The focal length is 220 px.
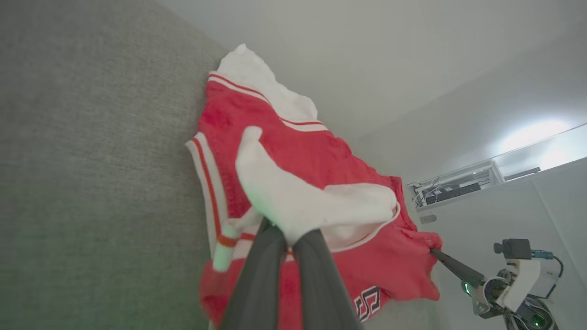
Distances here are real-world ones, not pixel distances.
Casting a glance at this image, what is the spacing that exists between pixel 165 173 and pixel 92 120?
0.147 feet

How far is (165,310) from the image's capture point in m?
0.106

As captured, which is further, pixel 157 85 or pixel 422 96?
pixel 422 96

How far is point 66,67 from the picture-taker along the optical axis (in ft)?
0.373

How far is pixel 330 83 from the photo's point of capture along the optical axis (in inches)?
18.68

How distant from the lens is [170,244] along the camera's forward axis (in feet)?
0.391

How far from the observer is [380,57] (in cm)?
43.3

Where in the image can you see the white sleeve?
[312,202]

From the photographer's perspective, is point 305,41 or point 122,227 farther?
point 305,41

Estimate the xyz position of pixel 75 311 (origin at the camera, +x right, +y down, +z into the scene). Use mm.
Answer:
(-87, 54, 83)

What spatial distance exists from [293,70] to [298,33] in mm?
73

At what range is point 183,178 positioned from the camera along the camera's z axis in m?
0.140

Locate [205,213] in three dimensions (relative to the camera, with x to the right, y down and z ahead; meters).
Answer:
(-0.056, 0.025, 0.142)

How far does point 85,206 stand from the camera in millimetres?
98

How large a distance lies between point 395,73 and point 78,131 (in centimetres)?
52.2

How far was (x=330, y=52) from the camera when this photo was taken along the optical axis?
408mm

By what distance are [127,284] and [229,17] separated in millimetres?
373

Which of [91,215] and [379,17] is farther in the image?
[379,17]
